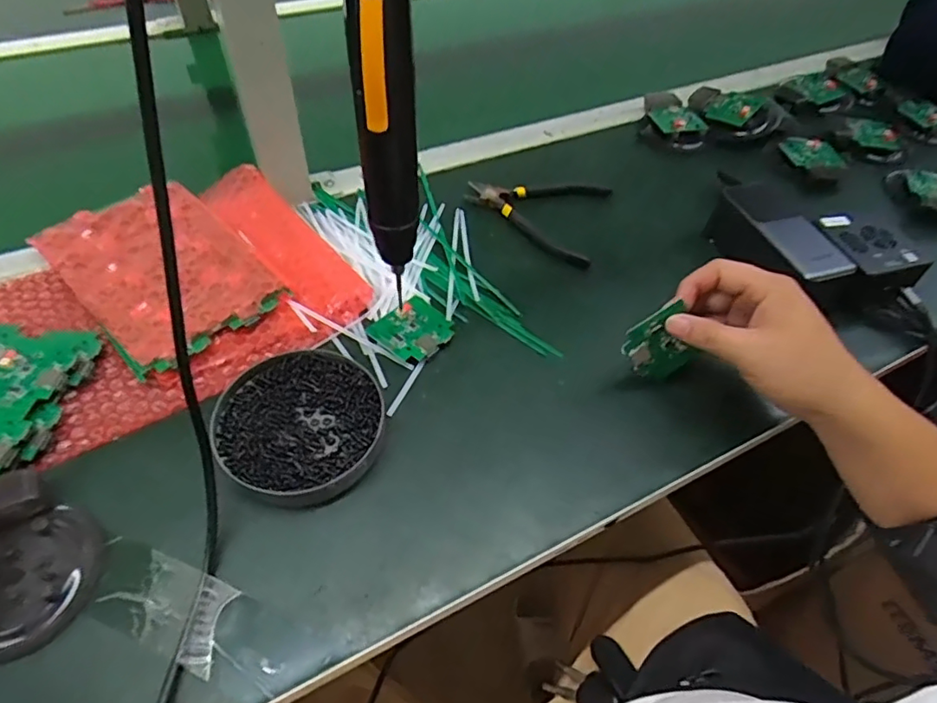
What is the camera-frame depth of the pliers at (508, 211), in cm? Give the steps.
Edge pixels: (468, 182), (589, 265)
Physical size across the line of sight ≈ 15.0 cm
Size in the image = √((589 − 468)² + (265 − 182)²) = 147 px
Focal length ≈ 560 px
Depth = focal length × physical size / size in the image = 560 × 15.0 / 147 = 57.1 cm
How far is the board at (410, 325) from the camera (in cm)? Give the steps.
Edge pixels: (389, 351), (439, 310)
Physical size across the line of sight ≈ 5.3 cm
Size in the image = √((439 − 389)² + (351 − 310)²) = 65 px
Depth = focal length × physical size / size in the image = 560 × 5.3 / 65 = 45.7 cm
